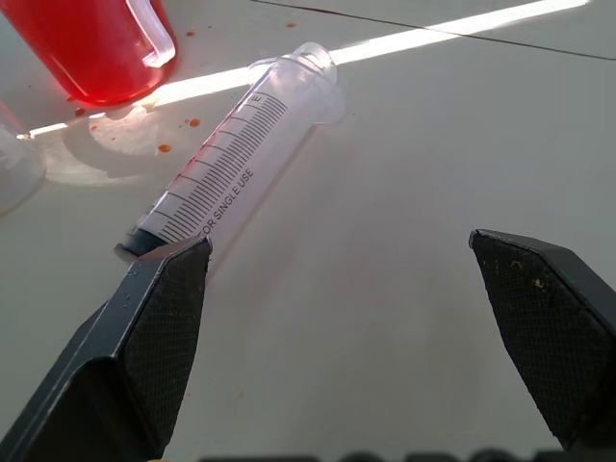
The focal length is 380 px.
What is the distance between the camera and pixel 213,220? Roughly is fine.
Approximately 16 centimetres.
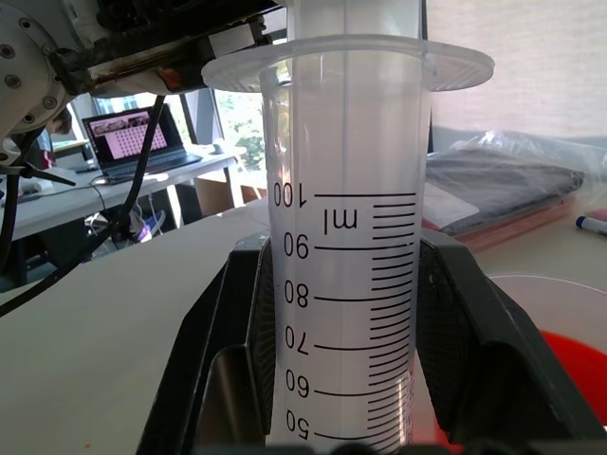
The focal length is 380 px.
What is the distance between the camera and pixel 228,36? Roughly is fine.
Approximately 11 centimetres.
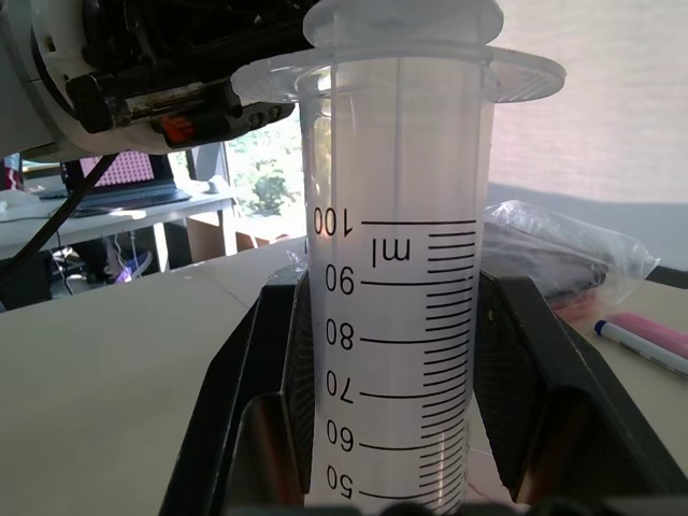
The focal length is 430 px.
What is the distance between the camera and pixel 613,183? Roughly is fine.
Approximately 69 centimetres.
